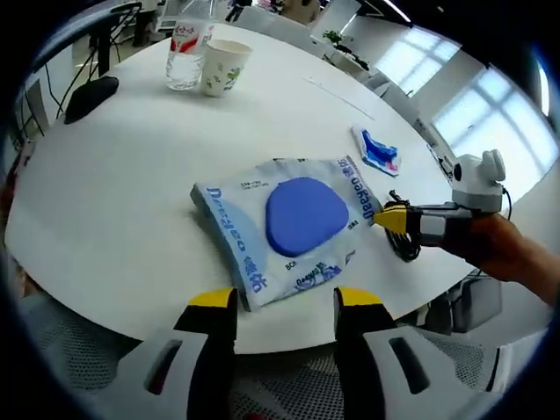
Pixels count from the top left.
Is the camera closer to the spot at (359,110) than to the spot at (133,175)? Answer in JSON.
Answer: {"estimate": false}
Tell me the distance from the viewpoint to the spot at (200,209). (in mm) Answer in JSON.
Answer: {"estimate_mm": 146}
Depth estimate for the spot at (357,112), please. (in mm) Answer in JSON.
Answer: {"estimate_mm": 461}
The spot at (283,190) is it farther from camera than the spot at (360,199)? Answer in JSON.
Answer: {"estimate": false}
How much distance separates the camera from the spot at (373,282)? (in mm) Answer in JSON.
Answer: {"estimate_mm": 192}
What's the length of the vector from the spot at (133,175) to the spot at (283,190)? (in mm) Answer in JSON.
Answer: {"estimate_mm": 149}
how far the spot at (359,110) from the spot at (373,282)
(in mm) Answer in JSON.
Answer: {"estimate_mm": 519}
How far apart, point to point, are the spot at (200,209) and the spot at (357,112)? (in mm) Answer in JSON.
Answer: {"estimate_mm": 518}
